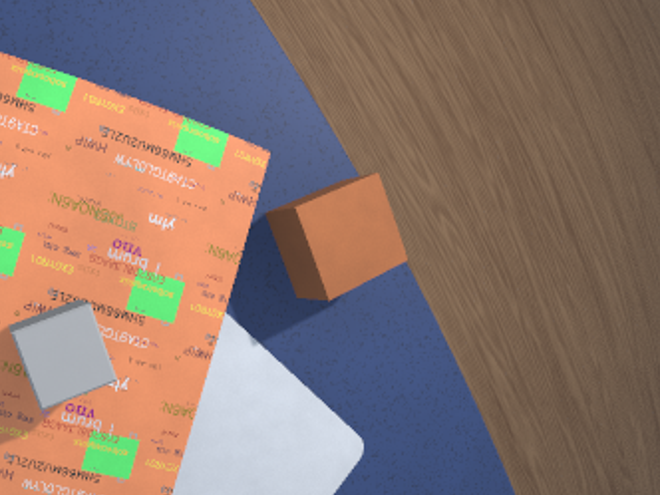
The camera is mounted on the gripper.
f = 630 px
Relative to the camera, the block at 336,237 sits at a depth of 28.7 centimeters.
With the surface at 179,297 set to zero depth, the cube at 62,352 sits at -5.5 centimeters.
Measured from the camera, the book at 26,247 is 22.8 centimeters away.
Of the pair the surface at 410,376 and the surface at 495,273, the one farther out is the surface at 495,273.
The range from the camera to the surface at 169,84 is 28.0 centimeters.
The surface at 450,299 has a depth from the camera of 129.4 centimeters.
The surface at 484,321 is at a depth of 134.6 centimeters.
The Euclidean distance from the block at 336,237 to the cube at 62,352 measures 13.4 centimeters.
